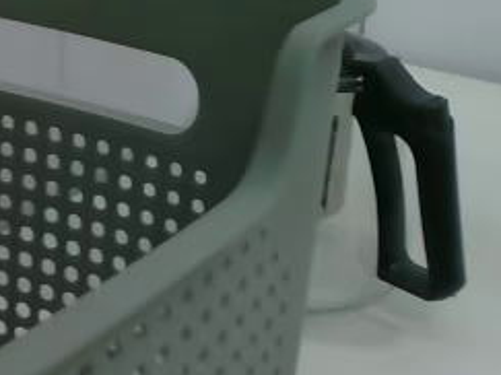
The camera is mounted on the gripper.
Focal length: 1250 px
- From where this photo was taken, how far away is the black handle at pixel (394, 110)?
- Approx. 53.8 centimetres
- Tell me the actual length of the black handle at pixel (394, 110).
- Approx. 10.9 centimetres
